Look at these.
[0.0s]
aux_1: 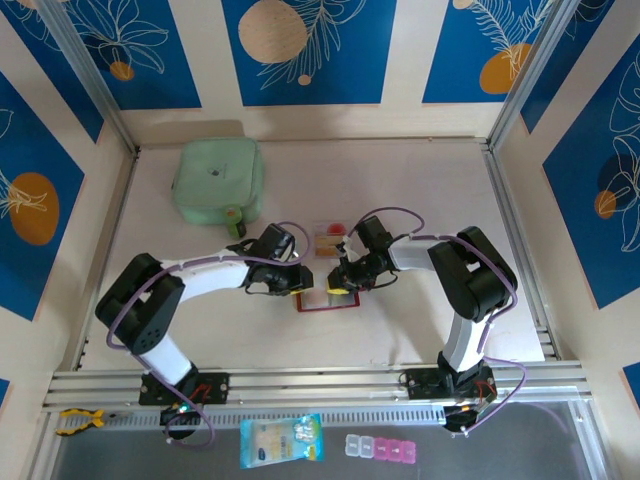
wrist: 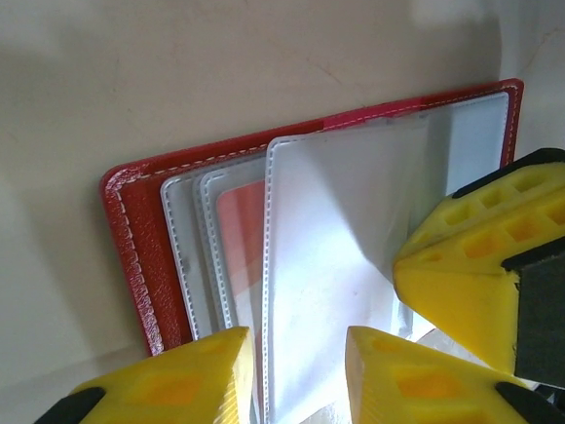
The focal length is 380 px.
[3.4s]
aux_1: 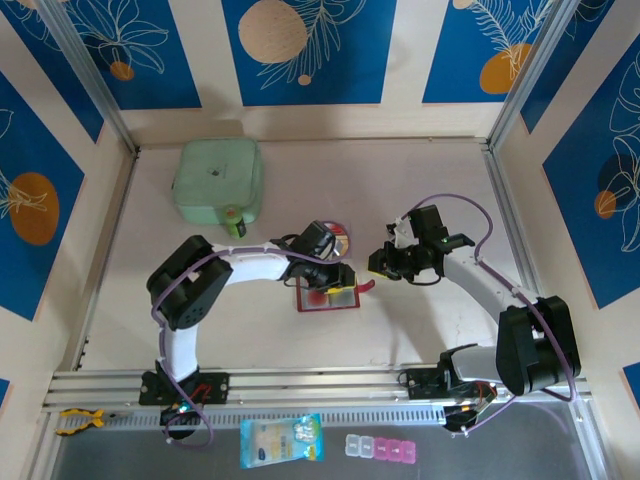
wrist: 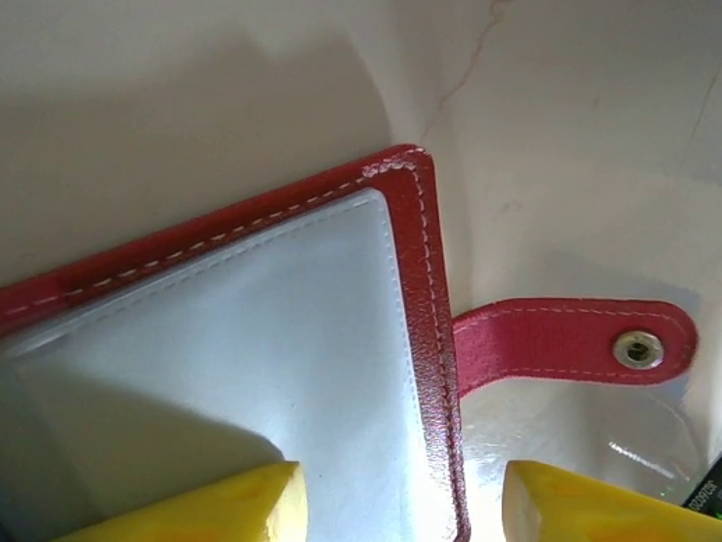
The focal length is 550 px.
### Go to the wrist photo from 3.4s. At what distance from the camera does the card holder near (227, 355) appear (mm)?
About 80 millimetres

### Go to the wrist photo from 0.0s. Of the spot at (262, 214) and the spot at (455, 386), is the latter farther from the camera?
No

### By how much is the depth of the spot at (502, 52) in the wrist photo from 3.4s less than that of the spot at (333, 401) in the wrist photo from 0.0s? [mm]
45 millimetres

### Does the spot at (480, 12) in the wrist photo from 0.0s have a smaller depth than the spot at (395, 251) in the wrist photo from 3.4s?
No

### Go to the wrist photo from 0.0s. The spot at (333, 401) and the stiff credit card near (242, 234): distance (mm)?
About 87 millimetres

